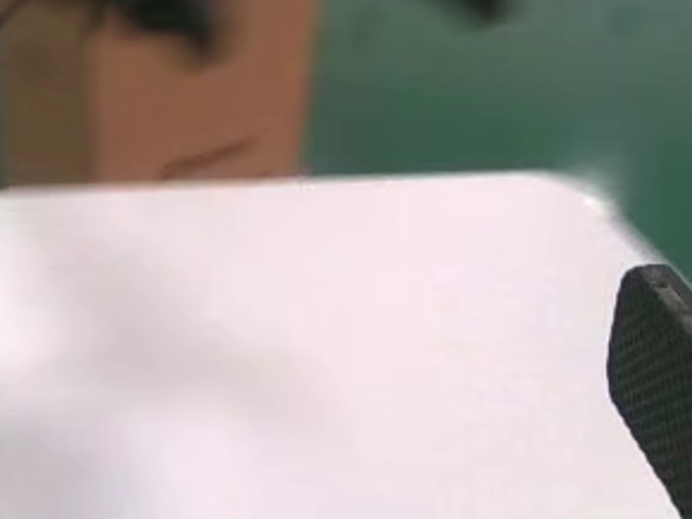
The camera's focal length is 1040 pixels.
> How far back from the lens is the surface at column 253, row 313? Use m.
Around 0.797 meters.
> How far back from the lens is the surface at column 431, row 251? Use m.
Around 0.876 meters.
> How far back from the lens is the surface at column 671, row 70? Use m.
Around 2.834 meters.
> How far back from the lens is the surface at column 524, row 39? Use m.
Around 2.963 meters.
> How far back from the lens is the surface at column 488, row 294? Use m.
Around 0.831 meters.
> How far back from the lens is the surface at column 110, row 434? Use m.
Around 0.685 meters.
